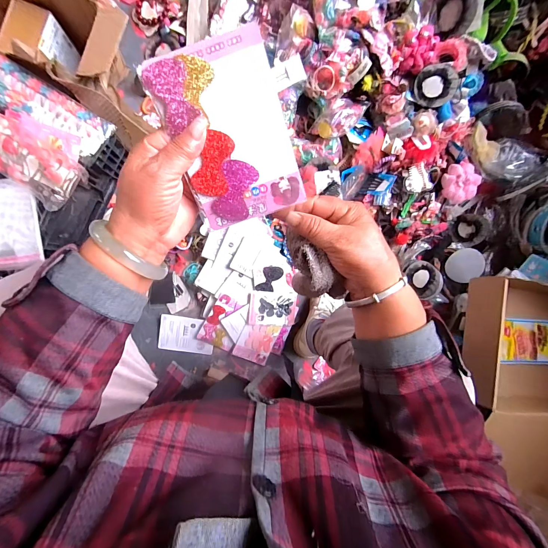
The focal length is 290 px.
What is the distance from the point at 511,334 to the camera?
682mm

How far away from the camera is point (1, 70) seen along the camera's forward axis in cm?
51.4

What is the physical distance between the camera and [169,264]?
75.5 cm

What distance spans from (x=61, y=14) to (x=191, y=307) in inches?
26.94

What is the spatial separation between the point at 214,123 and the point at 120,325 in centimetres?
19.4

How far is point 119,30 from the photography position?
53.6 cm

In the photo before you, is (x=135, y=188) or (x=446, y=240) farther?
(x=446, y=240)

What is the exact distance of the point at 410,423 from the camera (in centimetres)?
27.3

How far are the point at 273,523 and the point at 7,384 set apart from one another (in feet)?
0.725

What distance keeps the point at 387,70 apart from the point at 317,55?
169 millimetres

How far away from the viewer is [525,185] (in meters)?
0.767

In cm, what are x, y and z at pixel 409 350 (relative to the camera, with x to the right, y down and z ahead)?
(12.5, 7.1, 26.5)

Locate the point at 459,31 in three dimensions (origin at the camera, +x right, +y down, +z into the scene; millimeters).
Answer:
(419, -548, 649)

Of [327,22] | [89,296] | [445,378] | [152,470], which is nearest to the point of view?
[152,470]

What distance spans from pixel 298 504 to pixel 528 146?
110.7 centimetres

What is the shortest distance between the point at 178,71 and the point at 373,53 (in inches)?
24.46

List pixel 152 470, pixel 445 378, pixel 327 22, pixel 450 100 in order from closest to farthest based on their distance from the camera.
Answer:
pixel 152 470, pixel 445 378, pixel 327 22, pixel 450 100

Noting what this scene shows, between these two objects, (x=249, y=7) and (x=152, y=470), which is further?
(x=249, y=7)

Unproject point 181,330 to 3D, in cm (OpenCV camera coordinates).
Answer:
(-24.2, 14.8, 75.2)

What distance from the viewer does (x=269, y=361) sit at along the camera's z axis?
79.1 cm

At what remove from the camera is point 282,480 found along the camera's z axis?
8.36 inches

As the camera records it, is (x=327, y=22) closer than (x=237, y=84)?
No

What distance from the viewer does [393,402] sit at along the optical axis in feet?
0.914
